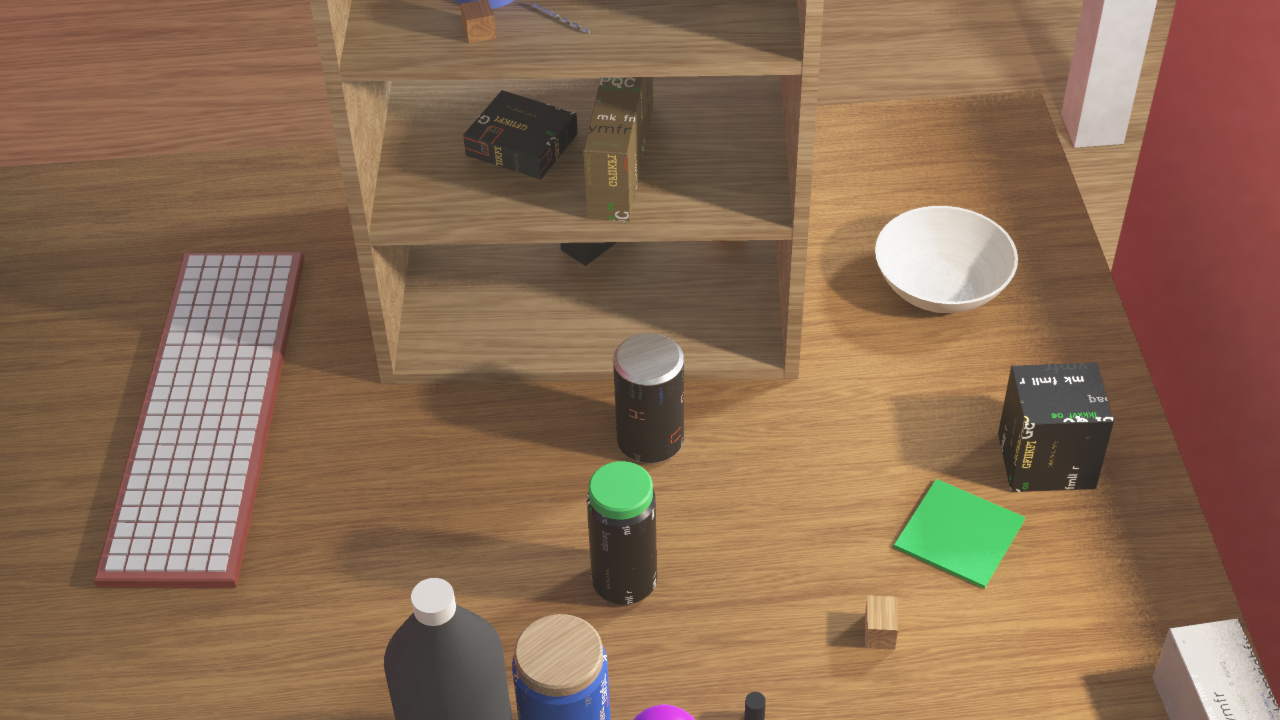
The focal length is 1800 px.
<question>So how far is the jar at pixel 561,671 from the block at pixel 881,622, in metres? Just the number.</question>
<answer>0.32</answer>
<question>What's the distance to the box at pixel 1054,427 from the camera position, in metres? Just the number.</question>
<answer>1.65</answer>
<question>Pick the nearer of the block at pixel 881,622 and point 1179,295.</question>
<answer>block at pixel 881,622</answer>
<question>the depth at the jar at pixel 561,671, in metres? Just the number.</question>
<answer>1.41</answer>
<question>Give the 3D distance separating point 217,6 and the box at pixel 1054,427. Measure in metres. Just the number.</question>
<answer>2.58</answer>
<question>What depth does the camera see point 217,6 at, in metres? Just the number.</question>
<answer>3.75</answer>
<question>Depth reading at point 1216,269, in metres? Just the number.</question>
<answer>2.00</answer>
